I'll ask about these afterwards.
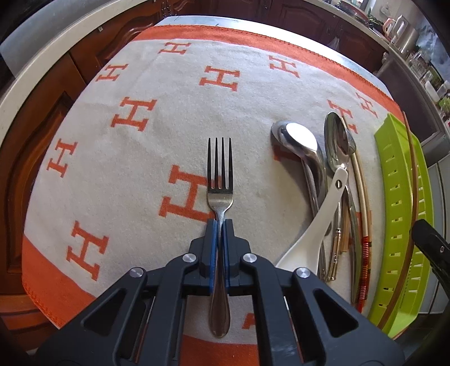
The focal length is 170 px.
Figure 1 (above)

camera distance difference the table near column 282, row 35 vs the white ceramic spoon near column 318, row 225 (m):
0.15
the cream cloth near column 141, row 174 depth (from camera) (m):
0.14
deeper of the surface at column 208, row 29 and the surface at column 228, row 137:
surface at column 208, row 29
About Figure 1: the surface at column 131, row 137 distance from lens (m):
0.15
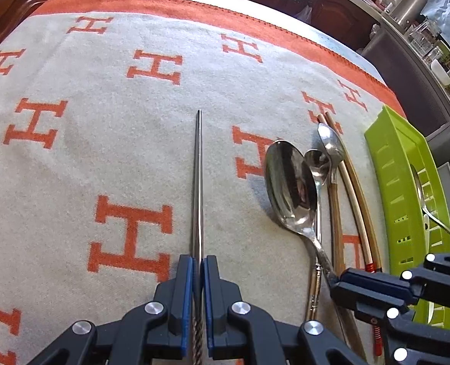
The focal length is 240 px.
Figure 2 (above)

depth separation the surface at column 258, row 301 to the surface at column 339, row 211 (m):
0.05
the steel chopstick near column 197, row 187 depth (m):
0.15
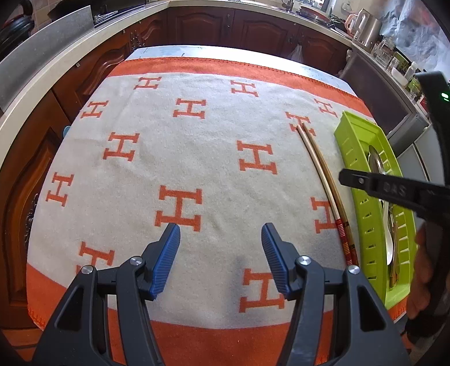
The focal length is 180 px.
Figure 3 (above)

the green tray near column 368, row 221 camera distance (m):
0.17
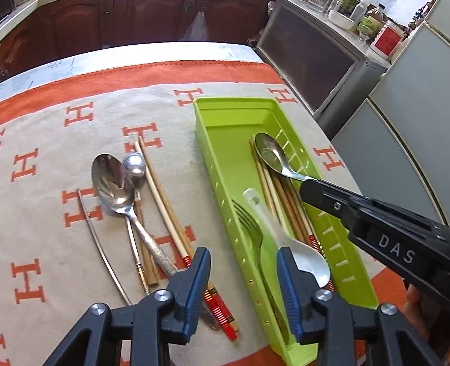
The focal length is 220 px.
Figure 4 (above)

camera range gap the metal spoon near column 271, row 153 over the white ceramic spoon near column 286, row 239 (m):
0.06
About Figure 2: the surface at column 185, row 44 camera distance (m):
0.21
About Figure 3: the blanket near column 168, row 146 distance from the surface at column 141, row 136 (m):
0.04
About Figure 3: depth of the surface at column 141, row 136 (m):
0.21
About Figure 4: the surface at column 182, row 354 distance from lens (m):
0.15
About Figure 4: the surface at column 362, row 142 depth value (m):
0.60
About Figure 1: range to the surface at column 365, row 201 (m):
0.14
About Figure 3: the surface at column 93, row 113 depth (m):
0.22
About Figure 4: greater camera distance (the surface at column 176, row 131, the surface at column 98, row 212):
surface at column 176, row 131
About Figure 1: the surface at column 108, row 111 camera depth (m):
0.16
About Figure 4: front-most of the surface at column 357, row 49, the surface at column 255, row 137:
surface at column 255, row 137
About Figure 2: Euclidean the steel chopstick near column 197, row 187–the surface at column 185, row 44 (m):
0.16
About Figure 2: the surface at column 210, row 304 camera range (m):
0.08
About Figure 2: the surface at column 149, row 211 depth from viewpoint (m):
0.13
